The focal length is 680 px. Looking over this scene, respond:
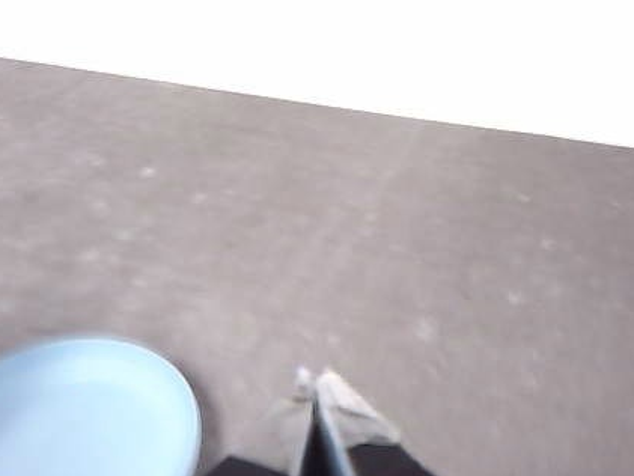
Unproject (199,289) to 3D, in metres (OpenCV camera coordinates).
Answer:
(-0.103, 0.046, 0.596)

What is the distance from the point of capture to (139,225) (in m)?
0.67

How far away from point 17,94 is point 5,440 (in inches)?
22.75

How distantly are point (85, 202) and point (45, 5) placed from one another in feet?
1.18

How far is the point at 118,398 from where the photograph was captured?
1.633 feet

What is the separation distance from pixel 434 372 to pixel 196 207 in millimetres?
308

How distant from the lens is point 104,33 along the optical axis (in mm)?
907

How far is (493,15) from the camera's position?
28.29 inches

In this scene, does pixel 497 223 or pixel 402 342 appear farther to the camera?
pixel 497 223

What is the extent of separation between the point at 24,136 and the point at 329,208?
0.40m

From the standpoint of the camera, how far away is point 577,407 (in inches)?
19.07

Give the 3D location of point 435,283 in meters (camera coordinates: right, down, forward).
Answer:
(0.104, 0.040, 0.590)

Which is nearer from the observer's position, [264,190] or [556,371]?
[556,371]

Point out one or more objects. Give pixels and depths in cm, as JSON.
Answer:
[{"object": "plate", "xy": [41, 442], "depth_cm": 47.0}]

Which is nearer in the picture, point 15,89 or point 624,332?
point 624,332

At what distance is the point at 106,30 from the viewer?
0.90 meters

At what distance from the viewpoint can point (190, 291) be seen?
596 millimetres

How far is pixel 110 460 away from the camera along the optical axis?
458 mm
